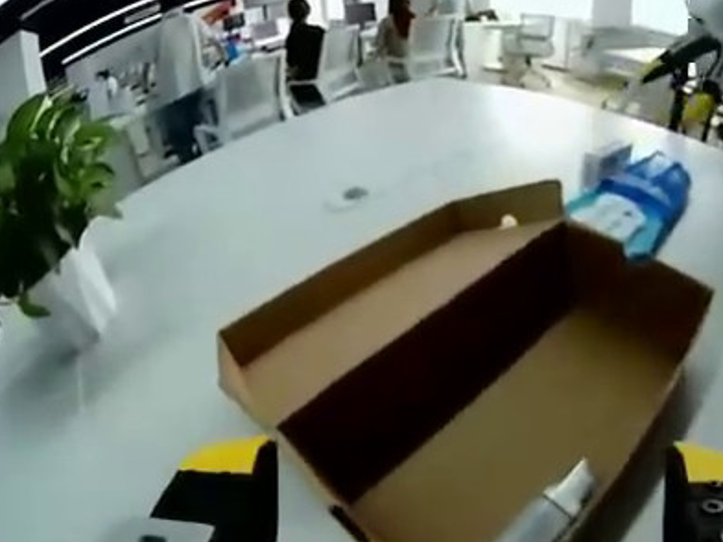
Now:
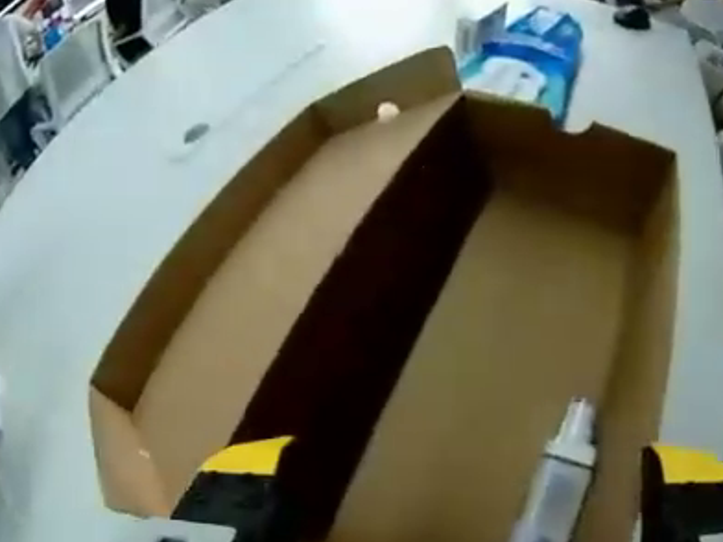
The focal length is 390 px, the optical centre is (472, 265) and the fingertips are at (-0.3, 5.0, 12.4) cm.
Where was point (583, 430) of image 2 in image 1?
[579, 490]
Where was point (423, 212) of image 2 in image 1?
[509, 304]
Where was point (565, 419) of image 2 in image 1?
[571, 474]
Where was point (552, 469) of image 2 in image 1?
[545, 507]
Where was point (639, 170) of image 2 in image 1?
[685, 306]
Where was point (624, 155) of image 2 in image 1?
[675, 291]
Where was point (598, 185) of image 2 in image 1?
[652, 312]
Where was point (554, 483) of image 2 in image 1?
[541, 518]
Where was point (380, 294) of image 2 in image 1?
[456, 353]
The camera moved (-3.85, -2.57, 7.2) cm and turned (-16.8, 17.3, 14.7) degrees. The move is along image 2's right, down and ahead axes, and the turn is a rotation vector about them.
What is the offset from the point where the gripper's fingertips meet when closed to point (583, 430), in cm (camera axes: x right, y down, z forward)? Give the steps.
Same point in image 1: (579, 490)
Lens distortion: too large to triangulate
Depth ~ 18.9 cm
Right of the camera ~ 5.9 cm
Down from the camera ~ 8.8 cm
Offset = (right, down, depth) - fingertips = (5.9, 8.8, 18.9) - (-0.3, 5.0, 12.4) = (6.2, 3.8, 6.5) cm
If I closed now, would that point be between the fingertips? no
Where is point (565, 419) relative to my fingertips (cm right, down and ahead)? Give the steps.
Same point in image 1: (571, 474)
Lens distortion: too large to triangulate
Depth ~ 19.8 cm
Right of the camera ~ 5.1 cm
Down from the camera ~ 8.4 cm
Offset = (right, down, depth) - fingertips = (5.1, 8.4, 19.8) - (-0.3, 5.0, 12.4) = (5.4, 3.4, 7.4) cm
If I closed now, would that point be between the fingertips? no
